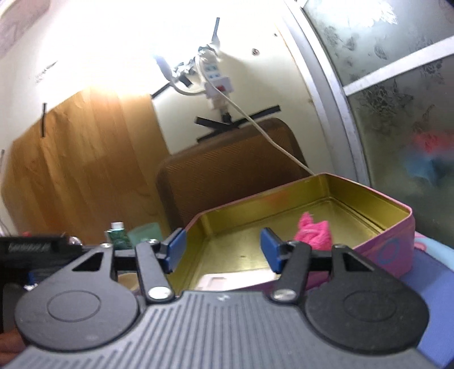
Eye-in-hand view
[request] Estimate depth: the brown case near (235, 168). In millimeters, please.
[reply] 493
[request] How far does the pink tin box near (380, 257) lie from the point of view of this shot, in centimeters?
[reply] 14
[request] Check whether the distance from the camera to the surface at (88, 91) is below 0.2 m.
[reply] No.
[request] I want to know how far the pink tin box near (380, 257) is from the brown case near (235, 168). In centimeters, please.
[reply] 38
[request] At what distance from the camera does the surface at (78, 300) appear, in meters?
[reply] 0.04
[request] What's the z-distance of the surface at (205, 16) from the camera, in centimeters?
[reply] 48
